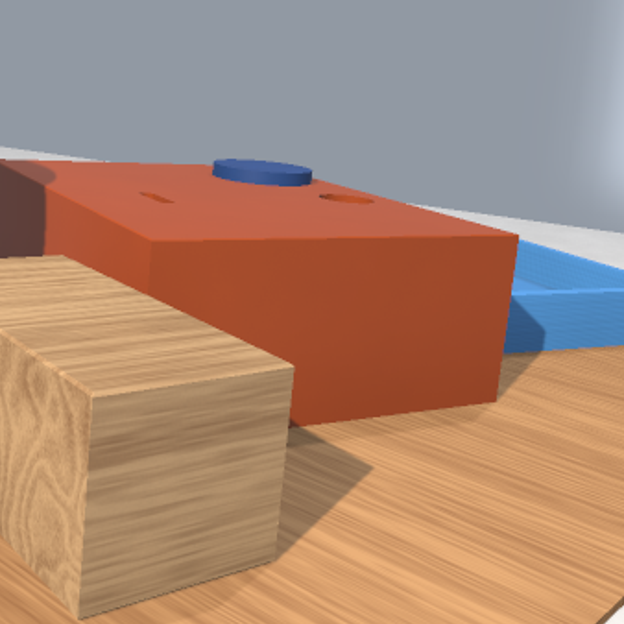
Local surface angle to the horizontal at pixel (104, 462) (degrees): 90°
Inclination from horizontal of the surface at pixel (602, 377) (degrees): 0°
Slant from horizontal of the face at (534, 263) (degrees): 90°
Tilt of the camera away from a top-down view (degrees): 76°
